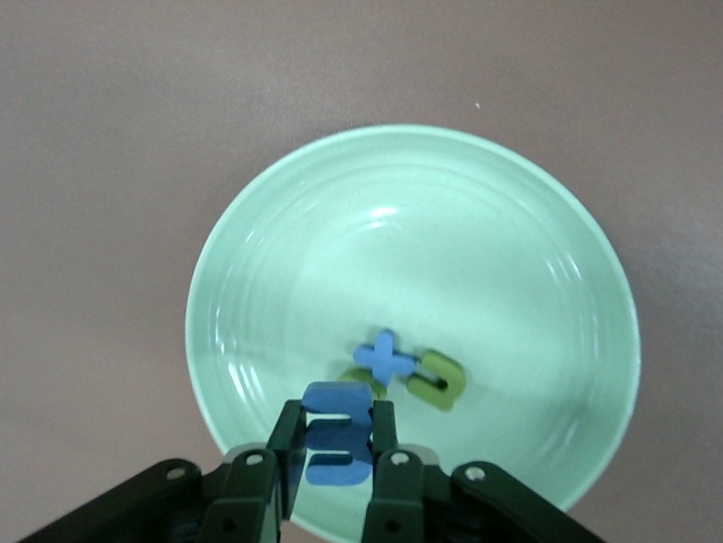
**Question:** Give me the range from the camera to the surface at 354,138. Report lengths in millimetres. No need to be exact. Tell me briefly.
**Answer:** 180 millimetres or so.

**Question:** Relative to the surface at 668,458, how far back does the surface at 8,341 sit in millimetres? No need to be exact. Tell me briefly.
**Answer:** Depth difference is 54 millimetres.

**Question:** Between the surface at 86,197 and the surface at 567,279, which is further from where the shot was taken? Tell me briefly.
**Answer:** The more distant is the surface at 86,197.

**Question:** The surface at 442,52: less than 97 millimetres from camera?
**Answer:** No.

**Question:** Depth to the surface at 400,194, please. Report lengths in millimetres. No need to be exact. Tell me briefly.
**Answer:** Maybe 201 millimetres.

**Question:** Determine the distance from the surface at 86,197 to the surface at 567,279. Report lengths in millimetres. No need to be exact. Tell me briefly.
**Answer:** Roughly 248 millimetres in a straight line.

